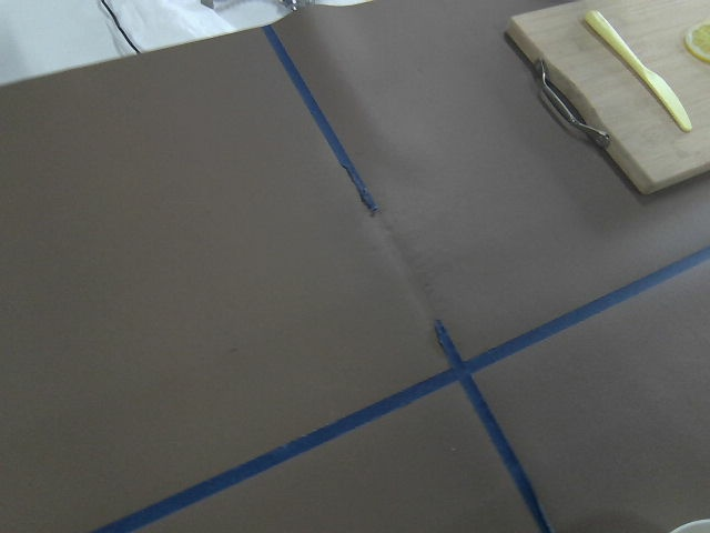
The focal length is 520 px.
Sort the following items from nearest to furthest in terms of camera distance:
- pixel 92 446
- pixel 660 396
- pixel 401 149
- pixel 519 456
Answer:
pixel 92 446
pixel 519 456
pixel 660 396
pixel 401 149

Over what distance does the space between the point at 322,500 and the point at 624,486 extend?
0.666 ft

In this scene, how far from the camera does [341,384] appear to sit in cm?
36.1

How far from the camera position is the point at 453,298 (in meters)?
0.401

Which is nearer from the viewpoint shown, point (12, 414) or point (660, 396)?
point (12, 414)

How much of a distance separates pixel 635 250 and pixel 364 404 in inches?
10.59

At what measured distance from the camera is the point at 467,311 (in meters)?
0.397

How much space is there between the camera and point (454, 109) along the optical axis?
49.6cm

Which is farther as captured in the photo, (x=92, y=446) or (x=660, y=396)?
(x=660, y=396)

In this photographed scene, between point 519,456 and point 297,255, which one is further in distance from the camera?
point 297,255

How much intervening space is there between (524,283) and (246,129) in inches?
10.76

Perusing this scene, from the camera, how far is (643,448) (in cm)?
36.0

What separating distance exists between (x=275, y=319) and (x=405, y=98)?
10.11 inches

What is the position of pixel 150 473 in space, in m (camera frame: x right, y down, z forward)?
(-0.129, 0.128, 0.323)

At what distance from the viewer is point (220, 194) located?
1.396 ft

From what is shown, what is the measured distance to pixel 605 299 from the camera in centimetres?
41.3

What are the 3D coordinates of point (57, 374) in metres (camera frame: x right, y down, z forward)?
(-0.201, 0.071, 0.346)

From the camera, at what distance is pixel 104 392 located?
0.344 metres

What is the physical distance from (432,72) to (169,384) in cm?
38.1

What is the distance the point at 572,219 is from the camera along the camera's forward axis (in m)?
0.447

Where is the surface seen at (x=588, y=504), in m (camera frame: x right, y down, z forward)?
(0.153, 0.155, 0.339)

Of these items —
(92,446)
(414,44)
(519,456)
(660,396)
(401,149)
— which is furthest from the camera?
(414,44)

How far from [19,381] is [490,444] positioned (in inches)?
12.55
